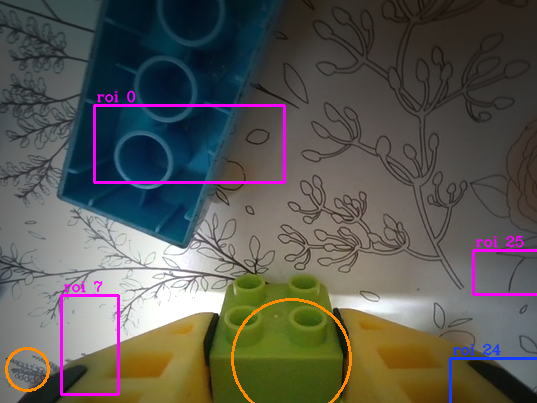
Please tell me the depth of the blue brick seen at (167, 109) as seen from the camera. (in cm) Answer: Measured from the camera, the blue brick seen at (167, 109) is 7.2 cm away.
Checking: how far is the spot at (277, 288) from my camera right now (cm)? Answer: The estimated depth of the spot at (277, 288) from the camera is 10.2 cm.
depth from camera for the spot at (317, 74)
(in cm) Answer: The distance between the lens and the spot at (317, 74) is 8.5 cm.
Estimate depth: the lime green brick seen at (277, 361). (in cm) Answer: The distance from the camera to the lime green brick seen at (277, 361) is 7.5 cm.
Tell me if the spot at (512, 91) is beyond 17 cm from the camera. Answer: no
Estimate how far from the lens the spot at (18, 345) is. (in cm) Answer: Relative to the camera, the spot at (18, 345) sits at a depth of 11.7 cm.
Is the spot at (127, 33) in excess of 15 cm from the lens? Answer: no
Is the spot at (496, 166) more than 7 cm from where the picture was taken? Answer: yes
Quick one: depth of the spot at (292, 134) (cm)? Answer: The spot at (292, 134) is at a depth of 9.0 cm.
